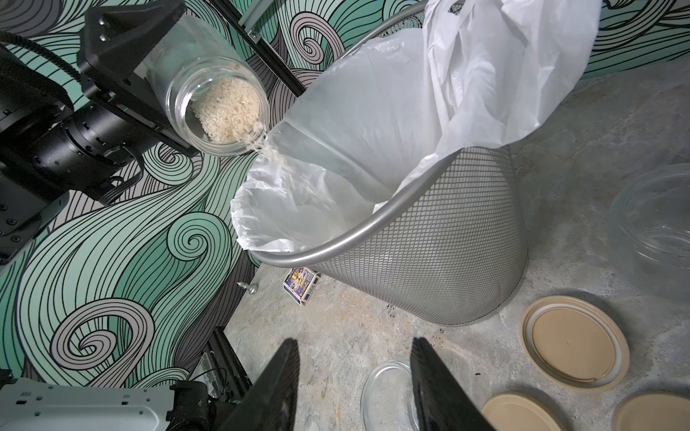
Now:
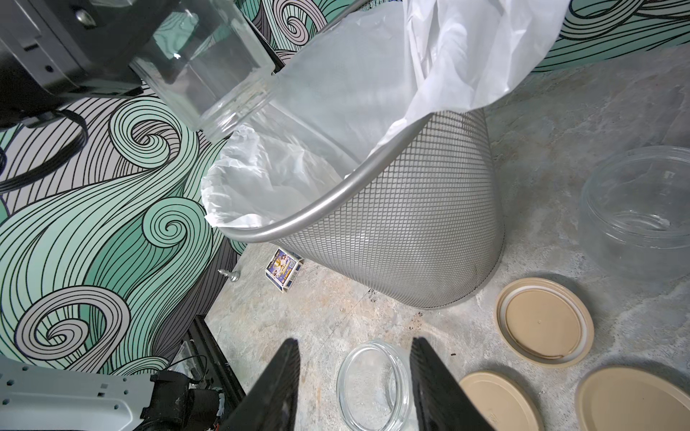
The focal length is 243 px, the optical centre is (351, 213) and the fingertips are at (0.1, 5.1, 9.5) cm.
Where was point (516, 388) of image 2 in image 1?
[546, 412]
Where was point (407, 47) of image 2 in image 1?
[427, 71]
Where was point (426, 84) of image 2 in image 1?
[455, 119]
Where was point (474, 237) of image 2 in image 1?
[499, 256]
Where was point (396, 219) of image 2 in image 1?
[423, 244]
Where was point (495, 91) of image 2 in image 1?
[525, 126]
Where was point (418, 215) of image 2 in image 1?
[444, 239]
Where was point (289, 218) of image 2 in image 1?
[322, 246]
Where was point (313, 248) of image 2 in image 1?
[340, 269]
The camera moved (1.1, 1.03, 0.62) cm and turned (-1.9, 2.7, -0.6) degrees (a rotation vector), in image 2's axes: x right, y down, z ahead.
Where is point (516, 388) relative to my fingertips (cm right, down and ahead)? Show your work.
In image 1: (546, 412)
Lens distortion: small
Without the rotation = (546, 412) rotated by (1.9, -2.7, 0.6) degrees = (521, 394)
Shift in y = 394 - 388 = 6 px, too small to triangulate
Estimated depth: about 24.6 cm
Right of the camera: about 16.7 cm
Down from the camera: about 16.6 cm
Offset = (right, down, depth) - fingertips = (16.7, 16.6, 24.6) - (0.1, 5.1, 9.5) = (16.6, 11.5, 15.1) cm
Between the fingers? no
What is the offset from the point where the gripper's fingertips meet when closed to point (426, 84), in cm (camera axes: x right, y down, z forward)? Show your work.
In image 1: (455, 119)
Lens distortion: small
Without the rotation = (455, 119) rotated by (1.9, -2.7, 0.6) degrees = (444, 113)
Shift in y = 113 - 84 = 29 px
Pixels from centre = 113 - 213 = -100 px
Depth = (focal length * move down - pixels from centre * move ahead) / shift = (243 * 1.03 - (-100) * 0.62) / 29 = (250.29 - (-62)) / 29 = 312.29 / 29 = 10.8 cm
Right of the camera: about 3.3 cm
Down from the camera: about -5.4 cm
Offset = (right, down, depth) - fingertips = (3.3, -5.4, 10.8) - (0.1, 5.1, 9.5) = (3.2, -10.5, 1.3) cm
Between the fingers? no
